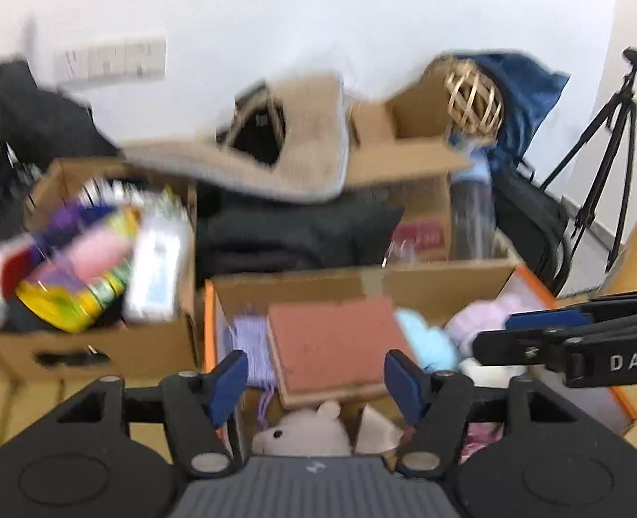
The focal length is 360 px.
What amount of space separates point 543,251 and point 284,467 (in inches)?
19.26

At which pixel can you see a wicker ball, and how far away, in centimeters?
(473, 101), 66.9 centimeters

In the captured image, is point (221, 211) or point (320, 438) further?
point (221, 211)

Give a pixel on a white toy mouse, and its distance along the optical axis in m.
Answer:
(304,432), 0.208 m

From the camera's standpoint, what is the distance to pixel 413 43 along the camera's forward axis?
714 millimetres

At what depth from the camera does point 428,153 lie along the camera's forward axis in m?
0.436

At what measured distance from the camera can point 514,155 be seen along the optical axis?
711mm

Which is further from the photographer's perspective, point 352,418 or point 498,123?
point 498,123

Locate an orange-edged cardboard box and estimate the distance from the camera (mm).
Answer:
(299, 279), 294 mm

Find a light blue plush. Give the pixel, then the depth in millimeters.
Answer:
(430, 340), 292 millimeters

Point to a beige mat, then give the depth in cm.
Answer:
(309, 145), 44.3 cm

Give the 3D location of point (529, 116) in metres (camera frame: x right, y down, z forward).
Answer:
(0.463, -0.316, 0.649)

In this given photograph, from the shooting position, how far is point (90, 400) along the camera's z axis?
7.5cm

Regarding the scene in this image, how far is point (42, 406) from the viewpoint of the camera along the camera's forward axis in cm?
21.9

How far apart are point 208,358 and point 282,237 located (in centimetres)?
15.9

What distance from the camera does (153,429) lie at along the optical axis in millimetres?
232

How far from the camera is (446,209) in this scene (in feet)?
1.674

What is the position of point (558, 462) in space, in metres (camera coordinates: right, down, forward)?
(0.045, 0.038, 0.049)

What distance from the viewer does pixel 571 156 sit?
2.564ft

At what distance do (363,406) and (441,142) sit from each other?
1.210ft

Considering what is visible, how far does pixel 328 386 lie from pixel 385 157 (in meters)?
0.313

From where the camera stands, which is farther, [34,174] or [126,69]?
[126,69]

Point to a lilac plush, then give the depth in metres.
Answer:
(483, 321), 0.316 metres
